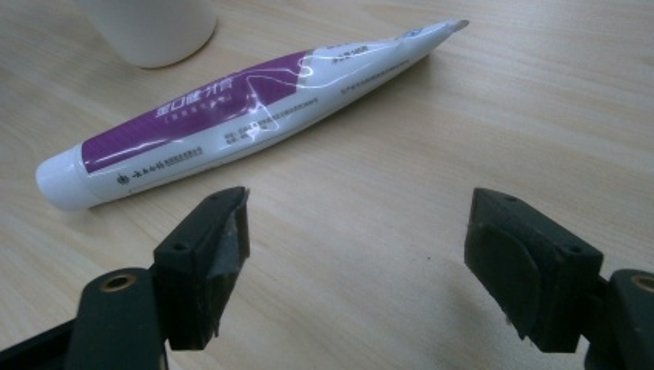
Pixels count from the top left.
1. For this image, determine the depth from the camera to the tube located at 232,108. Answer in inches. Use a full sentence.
From where the picture was taken, the tube located at 232,108 is about 5.9 inches away.
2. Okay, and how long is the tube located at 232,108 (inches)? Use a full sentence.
Measured along its longest side, the tube located at 232,108 is about 7.7 inches.
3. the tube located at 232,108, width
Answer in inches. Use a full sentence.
The physical width of the tube located at 232,108 comes out to 1.4 inches.
